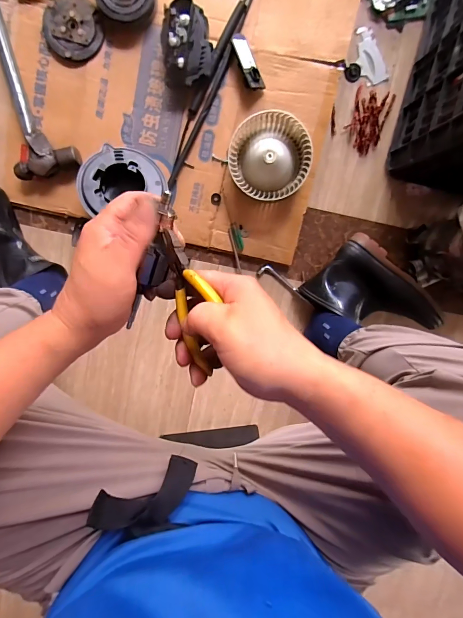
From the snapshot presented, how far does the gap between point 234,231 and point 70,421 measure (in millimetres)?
450

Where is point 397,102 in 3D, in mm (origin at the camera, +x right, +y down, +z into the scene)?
(321, -400, 650)

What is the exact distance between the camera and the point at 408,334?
1.581ft

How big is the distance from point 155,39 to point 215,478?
0.739 m

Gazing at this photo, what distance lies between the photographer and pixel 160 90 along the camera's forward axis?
2.107 feet

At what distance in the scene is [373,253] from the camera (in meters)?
0.646

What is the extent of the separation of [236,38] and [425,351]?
0.614 metres

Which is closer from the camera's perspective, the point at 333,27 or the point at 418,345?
the point at 418,345

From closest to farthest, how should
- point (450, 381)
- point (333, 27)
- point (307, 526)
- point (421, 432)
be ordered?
point (421, 432), point (450, 381), point (307, 526), point (333, 27)

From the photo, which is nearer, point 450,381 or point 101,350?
point 450,381

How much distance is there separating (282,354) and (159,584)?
16.7cm

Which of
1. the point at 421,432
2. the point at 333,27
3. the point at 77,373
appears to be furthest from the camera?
the point at 77,373

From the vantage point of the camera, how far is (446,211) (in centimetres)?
68.3

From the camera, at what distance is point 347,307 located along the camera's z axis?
2.198 ft

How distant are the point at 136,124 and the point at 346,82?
41.1 cm

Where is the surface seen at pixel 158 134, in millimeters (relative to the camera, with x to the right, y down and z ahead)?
(-143, -341, 657)

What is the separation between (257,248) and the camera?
0.694m

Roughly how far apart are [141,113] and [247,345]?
619 mm

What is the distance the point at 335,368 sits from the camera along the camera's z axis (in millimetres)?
228

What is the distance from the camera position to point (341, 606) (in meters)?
0.233

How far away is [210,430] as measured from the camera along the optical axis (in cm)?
81.4

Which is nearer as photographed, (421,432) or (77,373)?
(421,432)

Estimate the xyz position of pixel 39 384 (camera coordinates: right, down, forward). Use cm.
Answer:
(-14.7, 5.7, 25.7)
